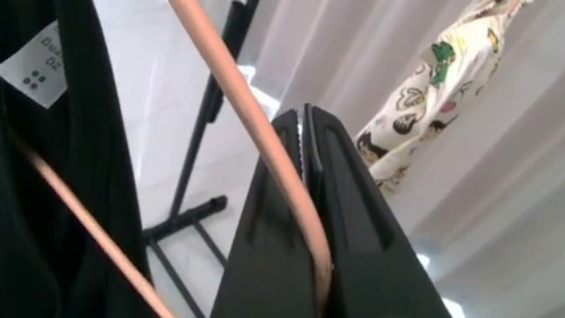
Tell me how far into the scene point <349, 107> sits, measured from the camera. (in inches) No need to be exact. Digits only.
58
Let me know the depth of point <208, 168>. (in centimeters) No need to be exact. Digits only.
144
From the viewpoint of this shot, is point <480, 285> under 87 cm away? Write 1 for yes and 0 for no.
0
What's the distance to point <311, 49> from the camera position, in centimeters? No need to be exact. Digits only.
146
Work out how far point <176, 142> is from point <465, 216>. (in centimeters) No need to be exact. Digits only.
95
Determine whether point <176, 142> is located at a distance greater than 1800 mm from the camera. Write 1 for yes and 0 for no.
0
